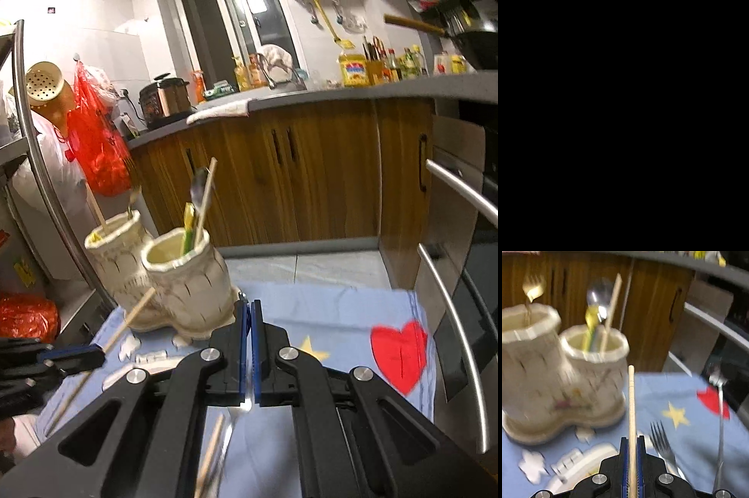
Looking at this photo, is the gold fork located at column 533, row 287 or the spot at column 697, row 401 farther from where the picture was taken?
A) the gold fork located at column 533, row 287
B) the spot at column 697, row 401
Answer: B
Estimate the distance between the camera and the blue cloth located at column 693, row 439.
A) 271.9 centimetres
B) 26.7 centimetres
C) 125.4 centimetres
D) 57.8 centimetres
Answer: B
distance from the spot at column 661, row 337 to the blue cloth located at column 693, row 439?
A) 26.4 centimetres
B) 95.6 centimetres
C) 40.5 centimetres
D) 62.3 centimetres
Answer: D
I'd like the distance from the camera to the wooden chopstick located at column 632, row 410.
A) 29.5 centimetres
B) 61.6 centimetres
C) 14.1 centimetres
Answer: C
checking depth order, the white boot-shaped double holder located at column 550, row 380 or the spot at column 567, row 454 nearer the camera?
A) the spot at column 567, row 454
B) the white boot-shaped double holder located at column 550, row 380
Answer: B
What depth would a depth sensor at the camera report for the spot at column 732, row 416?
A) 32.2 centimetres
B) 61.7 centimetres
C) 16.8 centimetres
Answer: A
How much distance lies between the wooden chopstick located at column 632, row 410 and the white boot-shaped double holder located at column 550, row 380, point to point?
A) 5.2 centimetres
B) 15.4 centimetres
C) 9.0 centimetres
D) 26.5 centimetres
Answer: C
